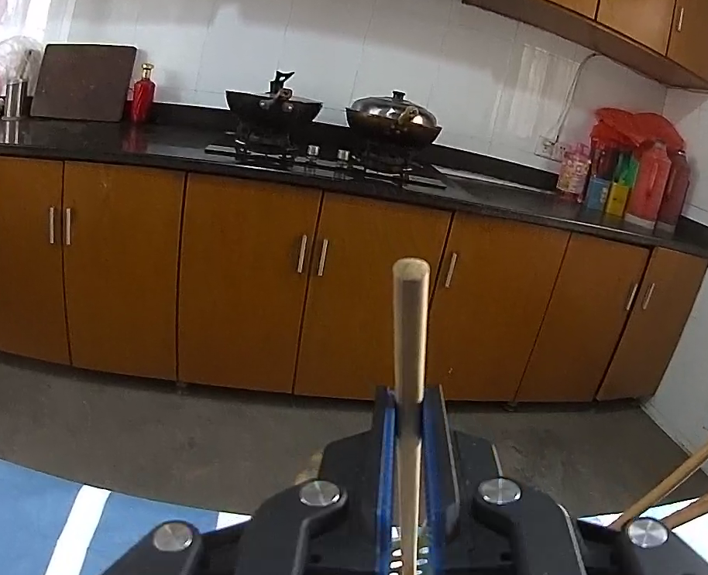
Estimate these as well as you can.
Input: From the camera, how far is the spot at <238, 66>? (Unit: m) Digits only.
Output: 1.611
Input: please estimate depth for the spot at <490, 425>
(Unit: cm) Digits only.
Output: 161.8
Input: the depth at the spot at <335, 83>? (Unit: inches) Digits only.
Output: 66.2
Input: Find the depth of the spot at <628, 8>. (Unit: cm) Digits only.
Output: 131.4
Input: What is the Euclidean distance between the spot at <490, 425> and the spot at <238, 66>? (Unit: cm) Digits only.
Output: 161.7
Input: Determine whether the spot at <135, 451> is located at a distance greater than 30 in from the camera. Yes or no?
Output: Yes
